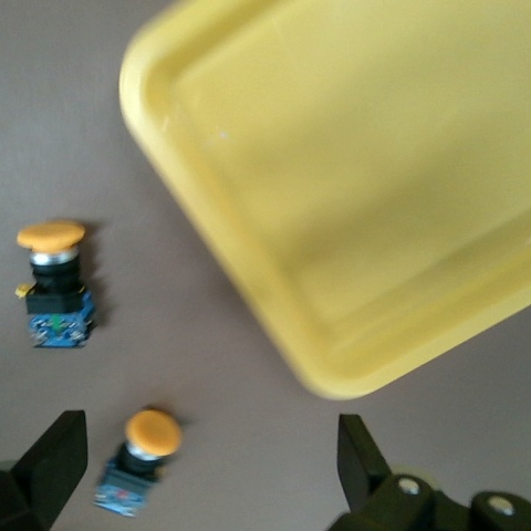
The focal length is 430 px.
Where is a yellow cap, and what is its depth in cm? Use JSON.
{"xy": [152, 430], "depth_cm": 31.5}
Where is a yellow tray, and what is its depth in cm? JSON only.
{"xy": [381, 163], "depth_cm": 27.9}
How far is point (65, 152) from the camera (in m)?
0.269
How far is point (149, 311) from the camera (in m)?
0.304
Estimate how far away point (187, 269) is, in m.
0.295
